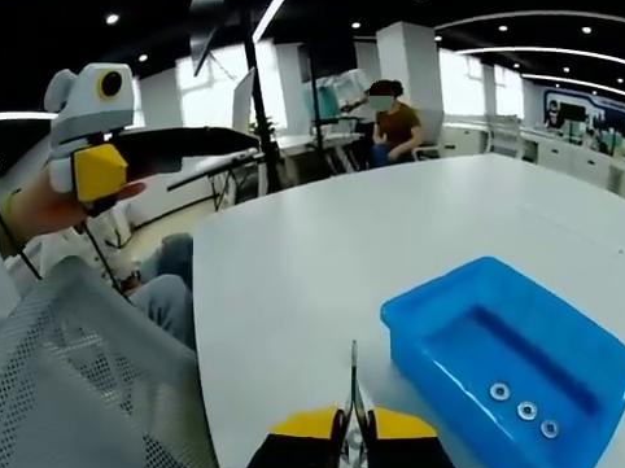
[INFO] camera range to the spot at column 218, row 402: 0.177 metres
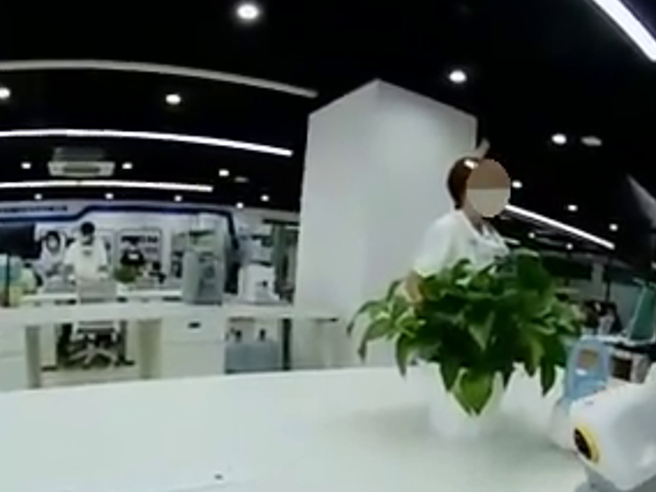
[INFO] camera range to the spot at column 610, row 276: 4.896 metres
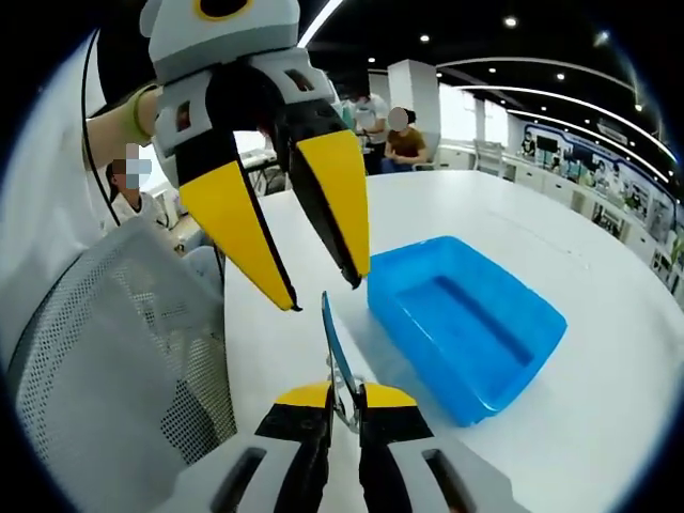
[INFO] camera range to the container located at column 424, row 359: 0.146 metres
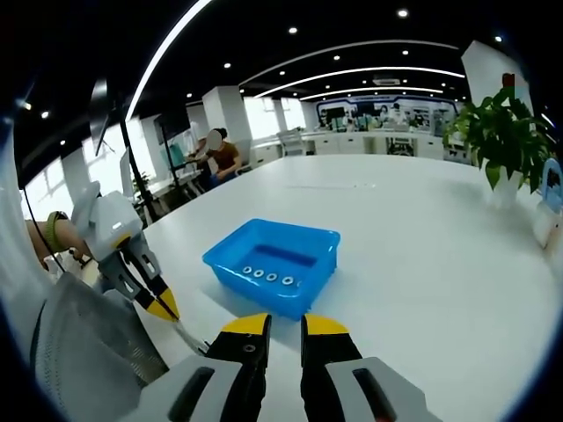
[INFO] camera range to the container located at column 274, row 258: 0.298 metres
